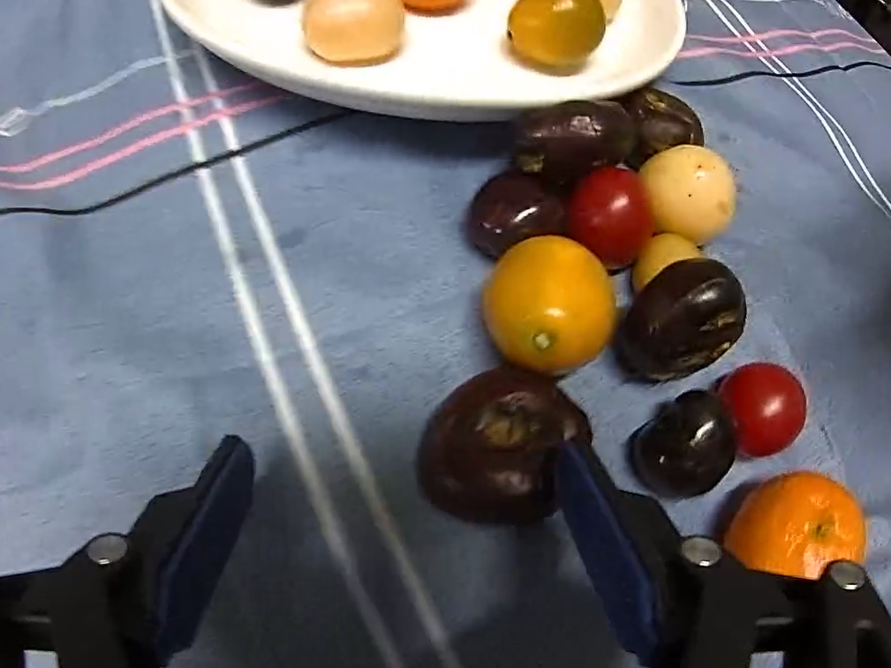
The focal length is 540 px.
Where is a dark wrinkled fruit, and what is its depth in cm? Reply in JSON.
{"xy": [483, 452], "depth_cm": 12.4}
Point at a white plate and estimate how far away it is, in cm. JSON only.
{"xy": [454, 70], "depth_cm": 20.7}
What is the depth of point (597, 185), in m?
0.162
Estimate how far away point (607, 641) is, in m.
0.119
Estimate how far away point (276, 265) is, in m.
0.170
